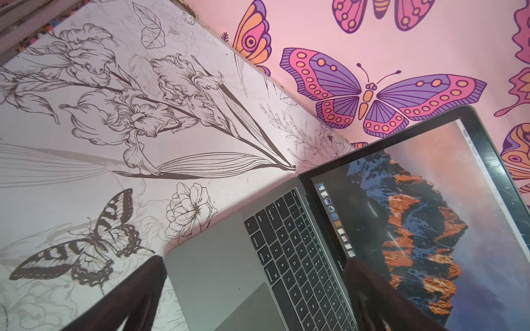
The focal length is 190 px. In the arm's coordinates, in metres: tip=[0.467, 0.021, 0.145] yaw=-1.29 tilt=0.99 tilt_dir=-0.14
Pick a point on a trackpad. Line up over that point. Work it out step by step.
Trackpad: pixel (256, 315)
Spot straight below the gripper: (193, 256)
Error right in the image ≈ 0.078 m
Error up in the image ≈ -0.060 m
Image right, in the arm's axes = (cos(yaw), sin(yaw)) = (cos(-1.29), sin(-1.29)) = (0.277, -0.961)
Image up, in the arm's axes = (-sin(yaw), cos(yaw)) = (0.961, 0.277)
Move = error right × image right + error up × image up = 0.078 × (0.277, -0.961) + (-0.060) × (0.961, 0.277) = (-0.036, -0.092) m
Goal = tip + move = (0.467, 0.021) + (-0.036, -0.092) = (0.431, -0.071) m
Distance to move = √((-0.036)² + (-0.092)²) = 0.099 m
Lined up to begin with (within 0.02 m)? 0.099 ≥ 0.02, so no
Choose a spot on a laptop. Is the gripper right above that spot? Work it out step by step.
Laptop: pixel (415, 203)
Spot straight below the gripper: (193, 256)
Error right in the image ≈ 0.232 m
Error up in the image ≈ 0.052 m
Image right, in the arm's axes = (cos(yaw), sin(yaw)) = (cos(-1.29), sin(-1.29)) = (0.277, -0.961)
Image up, in the arm's axes = (-sin(yaw), cos(yaw)) = (0.961, 0.277)
Move = error right × image right + error up × image up = 0.232 × (0.277, -0.961) + 0.052 × (0.961, 0.277) = (0.114, -0.209) m
Goal = tip + move = (0.467, 0.021) + (0.114, -0.209) = (0.581, -0.188) m
Distance to move = √(0.114² + (-0.209)²) = 0.238 m
Lined up (within 0.02 m)? 0.238 ≥ 0.02, so no
